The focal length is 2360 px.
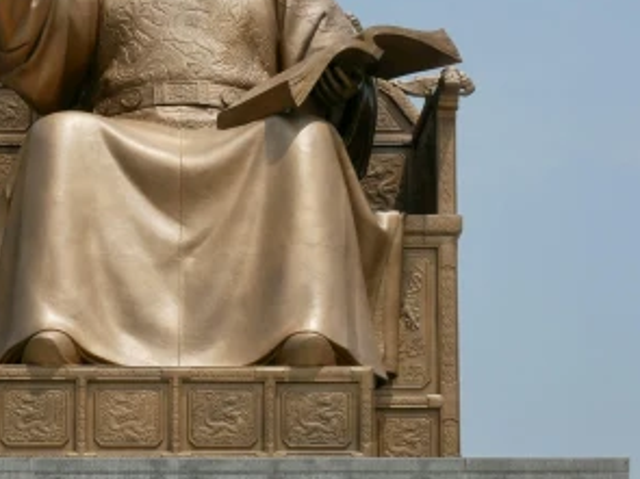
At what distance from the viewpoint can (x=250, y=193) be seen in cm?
865

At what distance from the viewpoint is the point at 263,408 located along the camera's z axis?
322 inches

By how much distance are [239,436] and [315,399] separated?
0.97ft

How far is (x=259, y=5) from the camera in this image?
955cm

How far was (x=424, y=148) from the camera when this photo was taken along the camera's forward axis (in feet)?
31.9

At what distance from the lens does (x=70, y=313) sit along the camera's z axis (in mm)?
8387

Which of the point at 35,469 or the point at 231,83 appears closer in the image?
the point at 35,469

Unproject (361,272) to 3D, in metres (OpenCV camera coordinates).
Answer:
(0.15, 0.12, 8.78)

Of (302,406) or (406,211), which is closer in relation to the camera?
(302,406)

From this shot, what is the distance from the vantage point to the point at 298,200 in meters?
8.56

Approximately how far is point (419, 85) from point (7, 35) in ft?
6.23

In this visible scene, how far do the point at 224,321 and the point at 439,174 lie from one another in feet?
4.13

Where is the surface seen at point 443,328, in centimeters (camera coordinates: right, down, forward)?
(47, 34, 900)

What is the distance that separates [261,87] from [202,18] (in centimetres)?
79

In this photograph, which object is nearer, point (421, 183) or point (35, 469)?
point (35, 469)

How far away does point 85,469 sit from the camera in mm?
7598

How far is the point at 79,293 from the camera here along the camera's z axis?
332 inches

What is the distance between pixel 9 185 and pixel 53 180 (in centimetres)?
35

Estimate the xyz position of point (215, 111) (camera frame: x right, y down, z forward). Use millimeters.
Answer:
(-408, -501, 9232)

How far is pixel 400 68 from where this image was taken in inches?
362

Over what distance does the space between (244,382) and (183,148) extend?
1.01m
